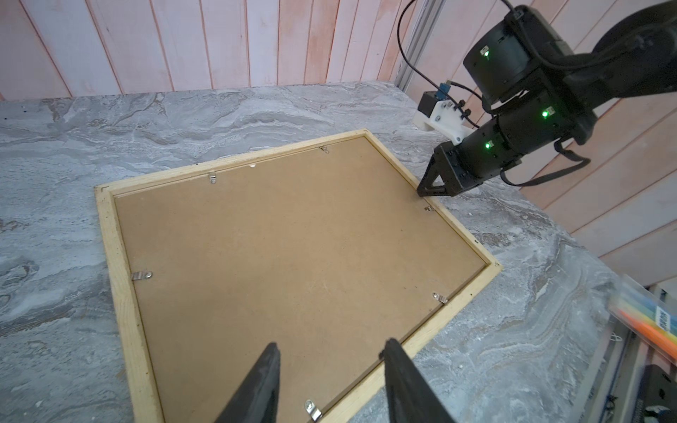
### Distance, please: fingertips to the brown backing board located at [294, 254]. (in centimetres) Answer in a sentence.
The brown backing board lies roughly 20.9 centimetres from the fingertips.

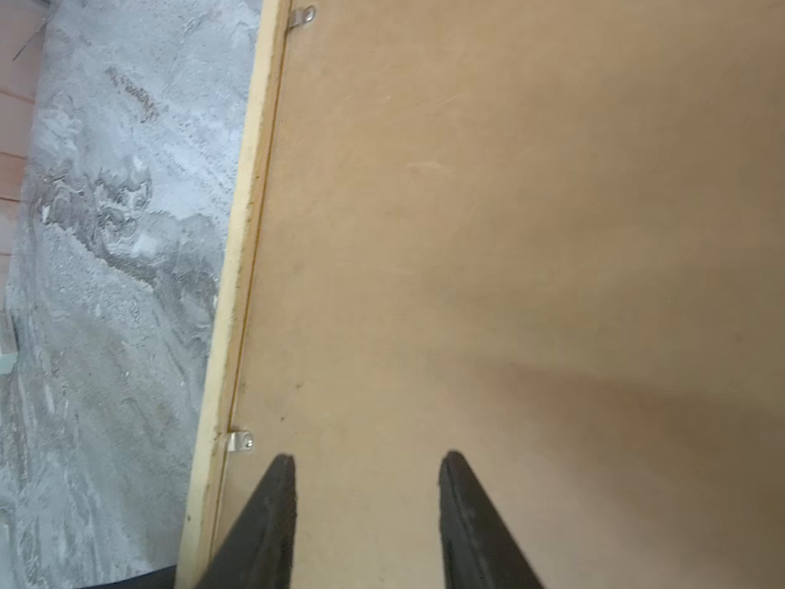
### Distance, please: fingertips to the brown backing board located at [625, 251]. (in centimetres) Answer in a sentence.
The brown backing board located at [625, 251] lies roughly 9.0 centimetres from the fingertips.

